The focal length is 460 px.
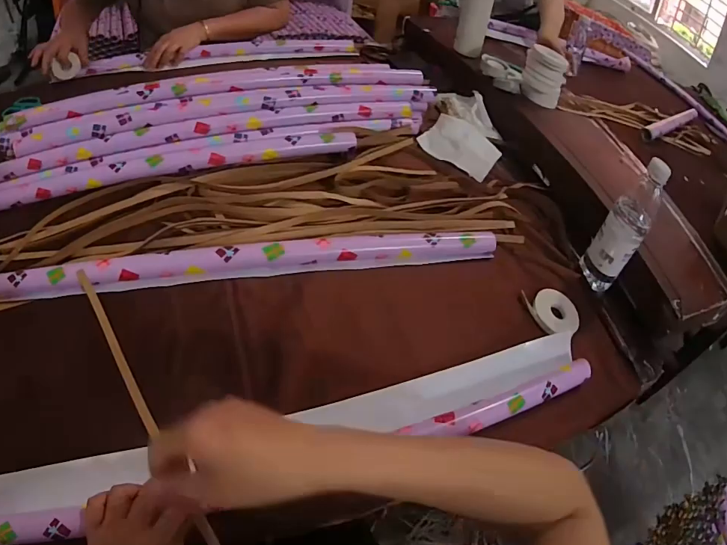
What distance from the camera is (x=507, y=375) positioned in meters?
0.497

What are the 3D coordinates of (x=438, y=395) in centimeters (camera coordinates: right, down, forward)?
(8.2, 12.4, 46.5)

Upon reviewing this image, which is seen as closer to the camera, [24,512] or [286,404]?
[24,512]

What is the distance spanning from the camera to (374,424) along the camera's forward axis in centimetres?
41.8

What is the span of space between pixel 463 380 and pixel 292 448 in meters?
0.267

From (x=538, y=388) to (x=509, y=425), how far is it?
0.055 m

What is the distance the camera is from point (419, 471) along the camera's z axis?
27.8 centimetres

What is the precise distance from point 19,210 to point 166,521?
1.639 feet

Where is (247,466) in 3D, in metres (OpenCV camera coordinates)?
(-0.067, 0.117, 0.254)

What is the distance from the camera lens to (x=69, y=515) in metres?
0.293

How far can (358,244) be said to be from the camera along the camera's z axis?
572 millimetres

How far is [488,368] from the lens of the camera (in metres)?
0.501

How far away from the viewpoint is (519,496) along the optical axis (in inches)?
11.03

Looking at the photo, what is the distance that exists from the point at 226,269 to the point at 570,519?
0.435m

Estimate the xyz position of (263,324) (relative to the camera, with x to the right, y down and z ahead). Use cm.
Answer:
(-10.8, 5.6, 48.8)

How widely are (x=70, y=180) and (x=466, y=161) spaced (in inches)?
25.04

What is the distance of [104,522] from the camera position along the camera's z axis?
11.31 inches

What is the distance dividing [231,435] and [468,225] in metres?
0.471

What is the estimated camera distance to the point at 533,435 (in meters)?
0.471
